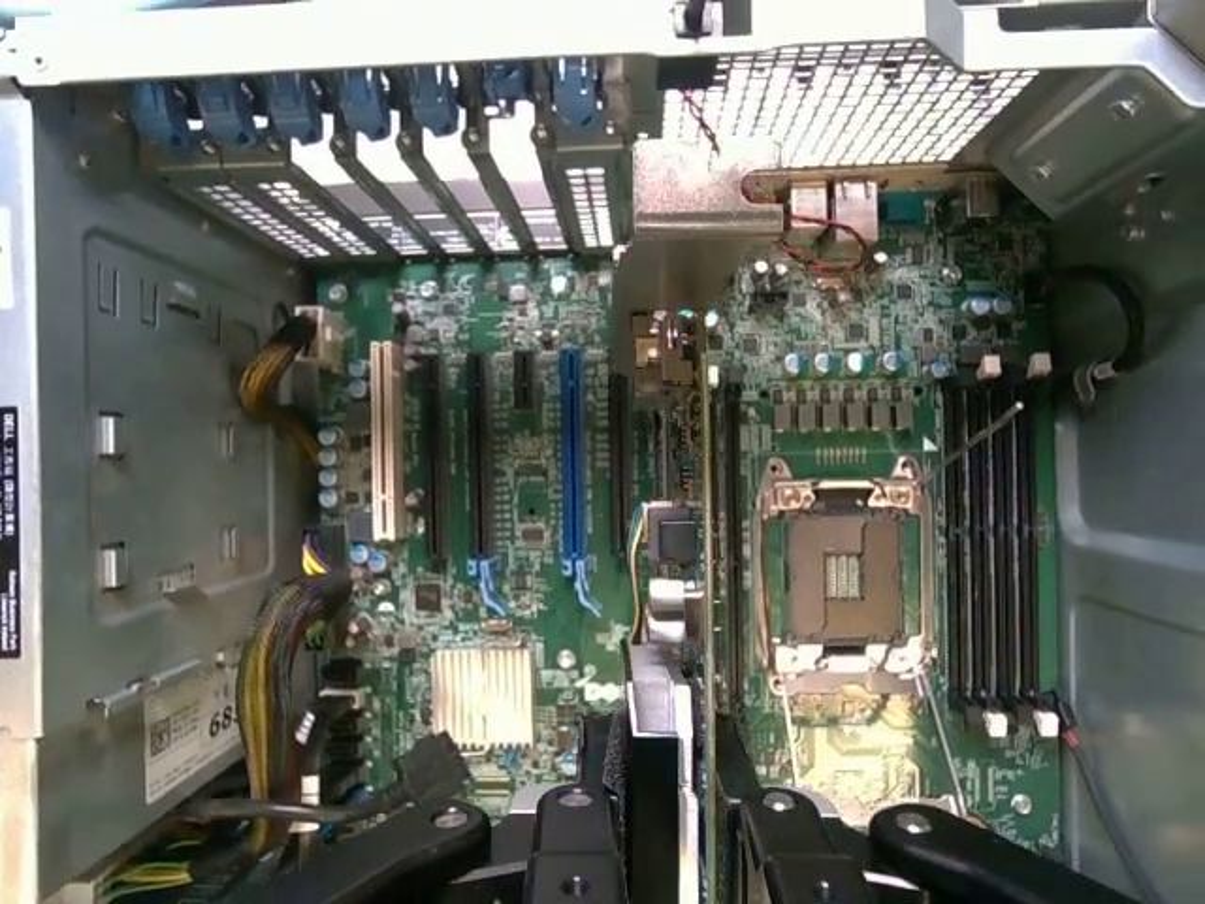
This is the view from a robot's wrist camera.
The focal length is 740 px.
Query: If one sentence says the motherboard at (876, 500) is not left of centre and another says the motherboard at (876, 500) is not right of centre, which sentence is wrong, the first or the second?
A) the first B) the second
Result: B
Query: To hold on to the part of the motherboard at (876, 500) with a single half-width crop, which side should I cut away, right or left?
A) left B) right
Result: A
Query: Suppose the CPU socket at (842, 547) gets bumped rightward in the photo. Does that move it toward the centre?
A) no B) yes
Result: A
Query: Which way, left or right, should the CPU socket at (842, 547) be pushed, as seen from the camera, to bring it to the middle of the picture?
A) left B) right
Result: A
